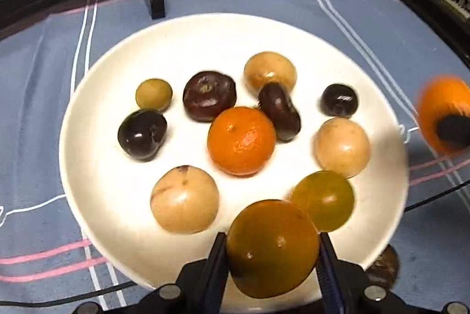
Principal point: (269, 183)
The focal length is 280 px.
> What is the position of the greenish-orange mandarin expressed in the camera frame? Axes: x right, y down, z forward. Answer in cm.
0.0, 2.9, 9.9
